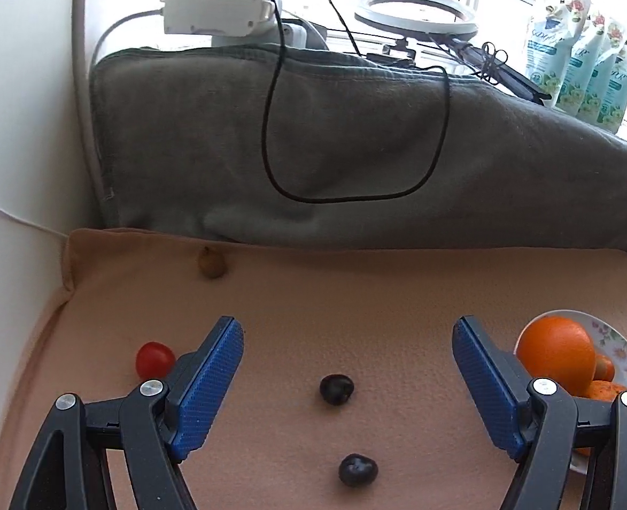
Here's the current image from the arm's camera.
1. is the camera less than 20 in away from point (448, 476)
Yep
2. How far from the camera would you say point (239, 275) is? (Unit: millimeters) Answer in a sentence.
Measured from the camera, point (239, 275) is 315 mm away.
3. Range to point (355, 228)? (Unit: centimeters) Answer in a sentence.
Looking through the camera, point (355, 228) is about 30.9 cm away.
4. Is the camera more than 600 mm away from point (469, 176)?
Nope
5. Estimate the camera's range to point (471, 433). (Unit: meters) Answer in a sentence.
The camera sees point (471, 433) at a depth of 0.202 m.
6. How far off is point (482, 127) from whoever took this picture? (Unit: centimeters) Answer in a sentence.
Point (482, 127) appears at a camera distance of 25.8 cm.
